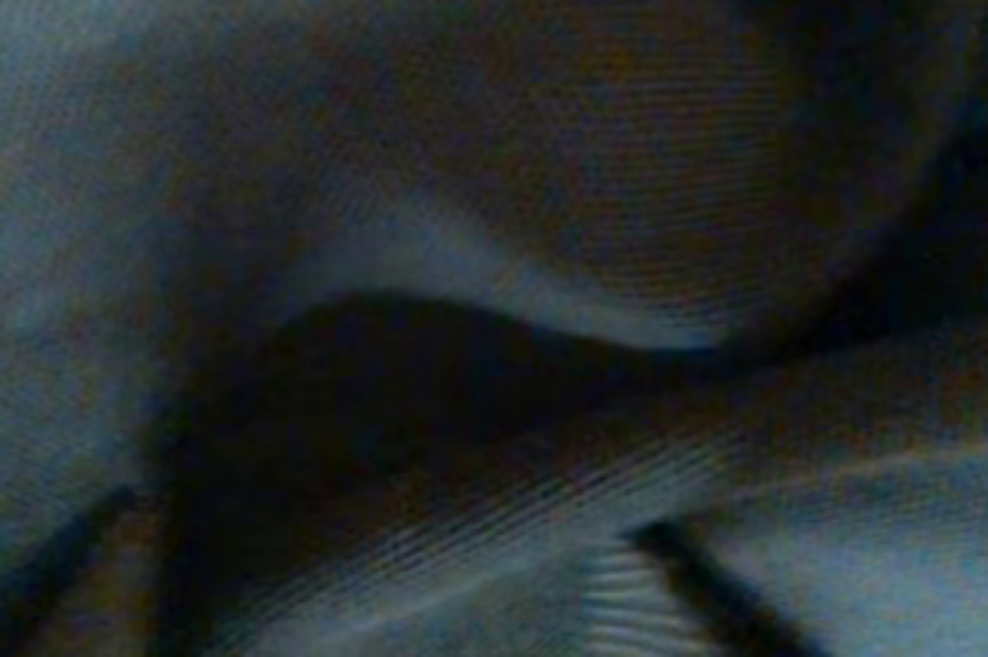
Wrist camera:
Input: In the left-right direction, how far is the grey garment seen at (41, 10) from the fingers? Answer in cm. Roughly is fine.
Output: My estimate is 3 centimetres to the left.
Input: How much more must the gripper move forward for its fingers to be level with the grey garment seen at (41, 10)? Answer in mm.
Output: It's 6 millimetres.
